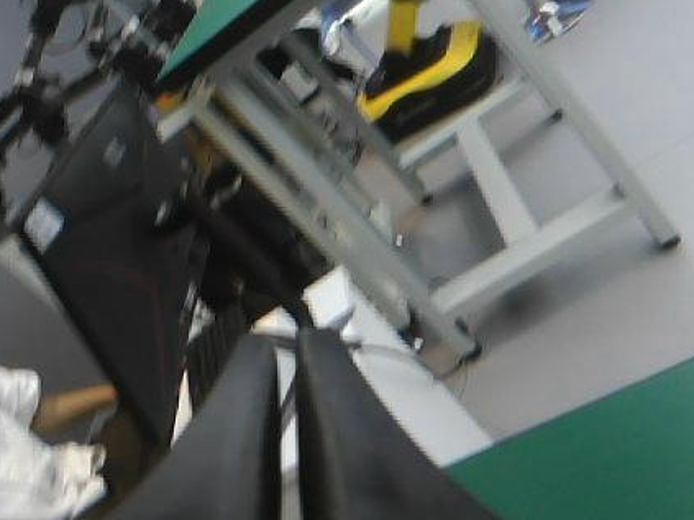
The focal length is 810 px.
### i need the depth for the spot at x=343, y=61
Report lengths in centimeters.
It's roughly 365.4cm from the lens.

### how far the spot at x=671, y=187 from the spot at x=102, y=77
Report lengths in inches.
Estimated: 56.9in.

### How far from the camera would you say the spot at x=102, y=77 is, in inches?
Estimated at 71.8in.

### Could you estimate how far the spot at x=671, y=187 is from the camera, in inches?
Looks like 84.6in.

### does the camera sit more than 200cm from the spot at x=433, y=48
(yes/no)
Yes.

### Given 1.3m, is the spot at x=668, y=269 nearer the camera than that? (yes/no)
No.

